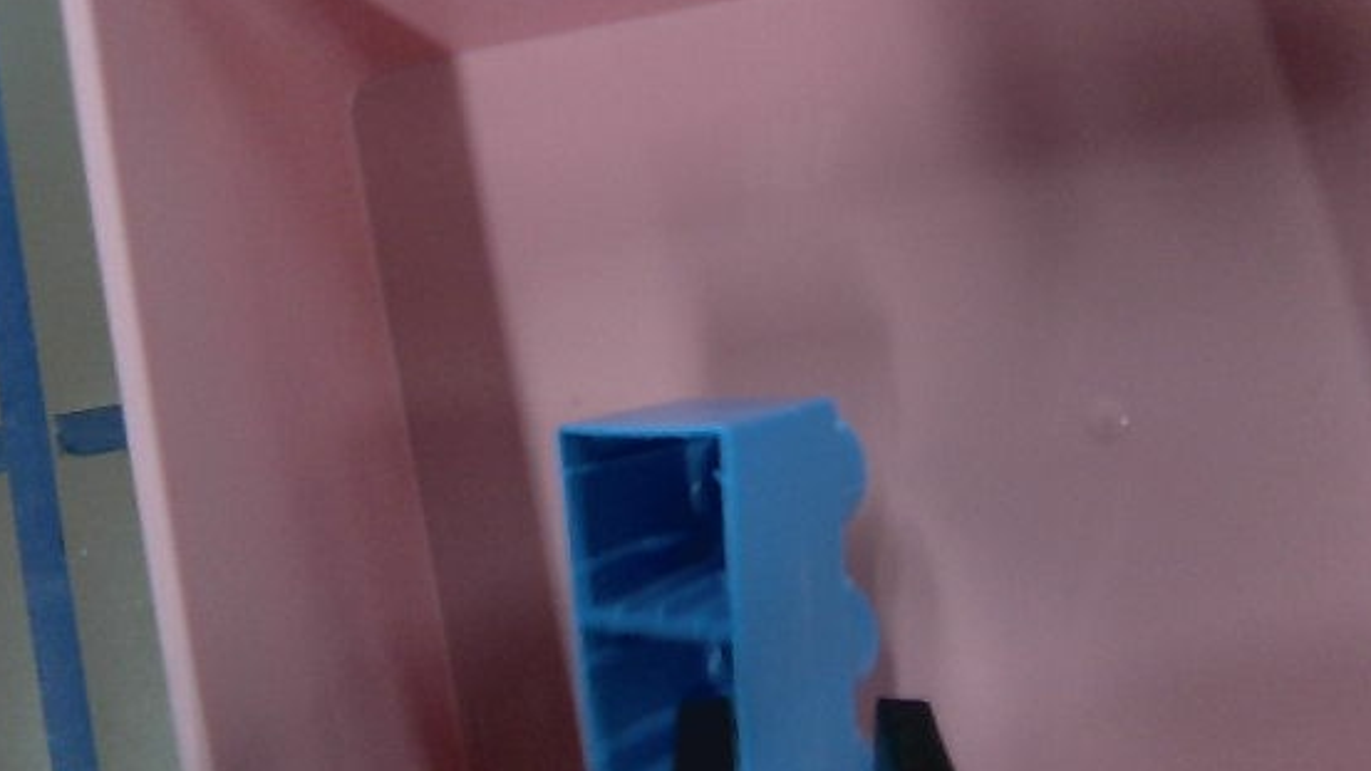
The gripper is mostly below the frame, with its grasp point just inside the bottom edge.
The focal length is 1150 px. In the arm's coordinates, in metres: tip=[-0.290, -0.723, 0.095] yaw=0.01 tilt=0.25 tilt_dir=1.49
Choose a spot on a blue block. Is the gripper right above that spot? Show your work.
Blue block: pixel (735, 668)
Going straight down, the gripper lands at: (804, 728)
Offset right in the image ~ -0.011 m
Offset up in the image ~ 0.010 m
Image right, in the arm's axes = (cos(yaw), sin(yaw)) = (cos(0.01), sin(0.01)) = (1.000, 0.010)
Image up, in the arm's axes = (-sin(yaw), cos(yaw)) = (-0.010, 1.000)
Move = offset right * image right + offset up * image up = -0.011 * (1.000, 0.010) + 0.010 * (-0.010, 1.000) = (-0.011, 0.010) m
New position = tip + move = (-0.290, -0.723) + (-0.011, 0.010) = (-0.301, -0.713) m
Distance to move = sqrt((-0.011)**2 + 0.010**2) = 0.015 m
Lined up (within 0.02 m)? 0.015 < 0.02, so yes
